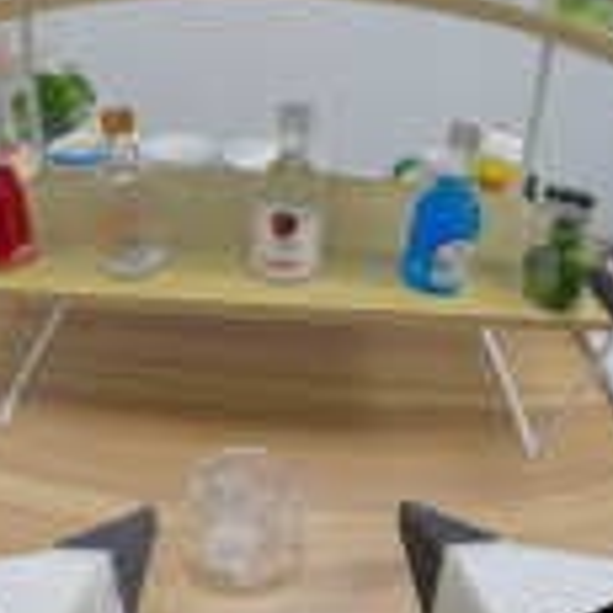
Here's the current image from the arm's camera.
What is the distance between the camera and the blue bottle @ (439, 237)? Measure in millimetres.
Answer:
approximately 250 millimetres
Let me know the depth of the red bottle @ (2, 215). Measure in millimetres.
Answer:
approximately 235 millimetres
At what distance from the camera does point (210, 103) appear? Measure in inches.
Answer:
approximately 74.4 inches
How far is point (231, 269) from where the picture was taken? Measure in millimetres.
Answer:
approximately 279 millimetres
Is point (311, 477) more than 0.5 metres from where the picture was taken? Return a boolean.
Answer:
false
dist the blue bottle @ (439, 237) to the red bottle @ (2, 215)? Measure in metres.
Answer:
approximately 0.258 metres
